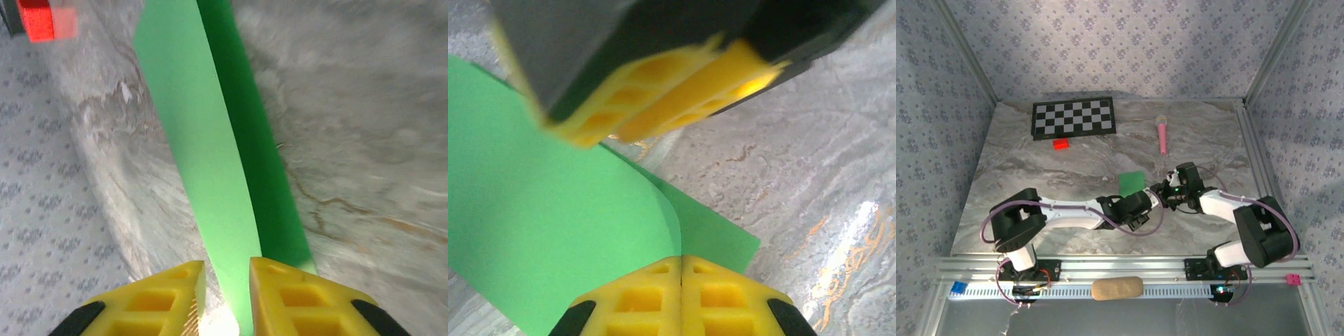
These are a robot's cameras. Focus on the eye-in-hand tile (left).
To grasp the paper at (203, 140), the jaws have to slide left.
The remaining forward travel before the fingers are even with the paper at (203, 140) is 7.2 cm.
